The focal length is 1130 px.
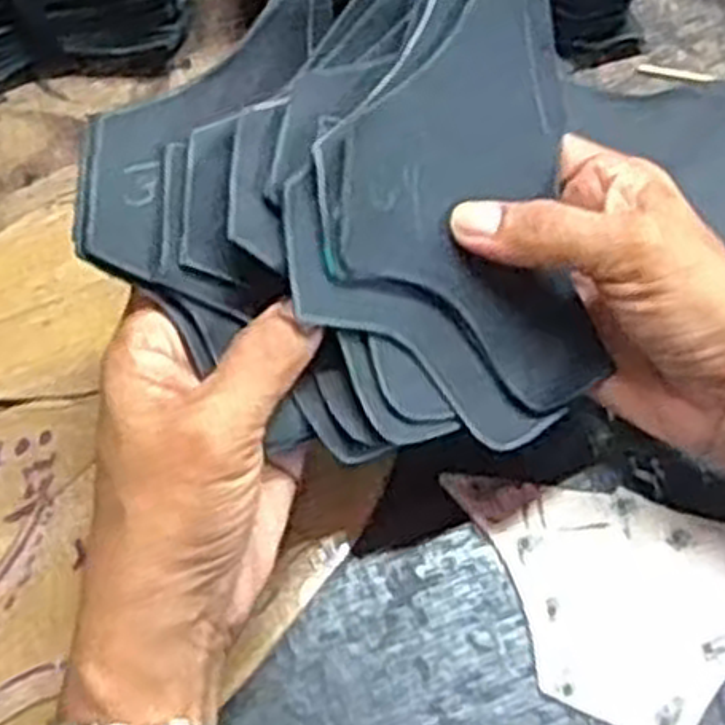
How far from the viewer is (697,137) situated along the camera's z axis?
0.44 m

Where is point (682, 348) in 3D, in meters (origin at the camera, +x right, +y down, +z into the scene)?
(0.096, -0.005, 0.339)

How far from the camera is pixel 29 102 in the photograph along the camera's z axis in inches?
20.03

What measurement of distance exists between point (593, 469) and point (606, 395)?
0.148 feet

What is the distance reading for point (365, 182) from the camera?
342 mm

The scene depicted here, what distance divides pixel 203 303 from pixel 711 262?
0.15 m

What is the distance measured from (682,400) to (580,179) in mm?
78

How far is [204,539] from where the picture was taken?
1.086 feet

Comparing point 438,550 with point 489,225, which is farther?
point 438,550

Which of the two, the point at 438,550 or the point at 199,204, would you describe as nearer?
the point at 199,204

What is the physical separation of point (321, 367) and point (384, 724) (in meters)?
0.12

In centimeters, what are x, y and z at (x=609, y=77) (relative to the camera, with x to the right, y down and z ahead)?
(11.1, -12.8, 49.3)

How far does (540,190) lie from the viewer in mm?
370

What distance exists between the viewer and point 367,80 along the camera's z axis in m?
0.35

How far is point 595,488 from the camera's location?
41.3 centimetres

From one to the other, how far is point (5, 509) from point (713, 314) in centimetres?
25.9

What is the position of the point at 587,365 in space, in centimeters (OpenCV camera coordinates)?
(7.5, 0.0, 37.6)

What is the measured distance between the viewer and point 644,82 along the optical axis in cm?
48.4

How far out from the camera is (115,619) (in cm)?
32.8

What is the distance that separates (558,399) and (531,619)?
0.08 m
